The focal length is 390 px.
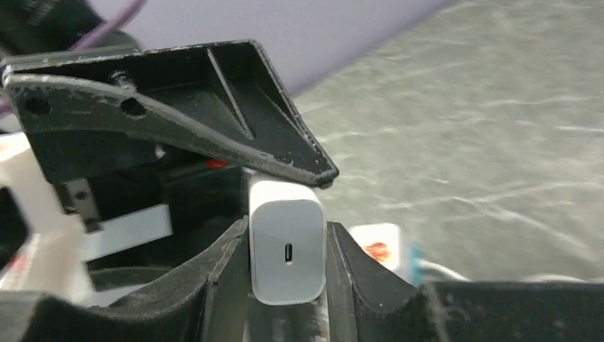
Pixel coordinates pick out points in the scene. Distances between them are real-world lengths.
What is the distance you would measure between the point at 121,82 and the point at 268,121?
59 millimetres

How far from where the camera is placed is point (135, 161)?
0.190 meters

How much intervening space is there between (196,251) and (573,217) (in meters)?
0.414

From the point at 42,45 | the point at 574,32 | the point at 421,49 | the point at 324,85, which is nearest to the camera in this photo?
the point at 42,45

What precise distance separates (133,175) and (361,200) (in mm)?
410

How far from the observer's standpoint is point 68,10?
0.690 ft

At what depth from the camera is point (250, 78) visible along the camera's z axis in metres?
0.182

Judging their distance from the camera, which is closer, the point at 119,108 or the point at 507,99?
the point at 119,108

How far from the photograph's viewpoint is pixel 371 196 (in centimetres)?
56.8

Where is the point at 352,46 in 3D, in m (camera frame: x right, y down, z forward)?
(0.094, -0.232, 0.725)

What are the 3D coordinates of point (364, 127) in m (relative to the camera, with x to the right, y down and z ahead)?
(0.103, -0.071, 0.637)

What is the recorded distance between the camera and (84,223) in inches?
8.20

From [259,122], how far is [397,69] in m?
0.552

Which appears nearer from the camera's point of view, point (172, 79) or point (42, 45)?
point (172, 79)

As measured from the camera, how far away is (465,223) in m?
0.480

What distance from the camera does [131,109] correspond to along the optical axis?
150mm

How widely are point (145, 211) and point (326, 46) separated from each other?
22.84 inches

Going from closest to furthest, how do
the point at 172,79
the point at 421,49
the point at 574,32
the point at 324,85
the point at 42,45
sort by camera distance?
the point at 172,79, the point at 42,45, the point at 574,32, the point at 421,49, the point at 324,85

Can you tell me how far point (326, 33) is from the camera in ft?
2.308

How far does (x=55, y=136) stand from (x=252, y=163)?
88 mm

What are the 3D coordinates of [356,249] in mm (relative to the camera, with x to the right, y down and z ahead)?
(16, 22, 109)

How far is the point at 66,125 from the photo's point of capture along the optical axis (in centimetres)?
15.0

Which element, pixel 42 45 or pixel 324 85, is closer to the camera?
pixel 42 45
